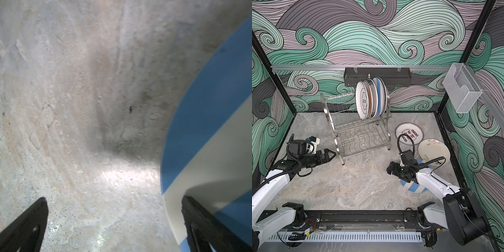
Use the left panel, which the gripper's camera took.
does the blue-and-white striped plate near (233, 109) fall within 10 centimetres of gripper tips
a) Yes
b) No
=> a
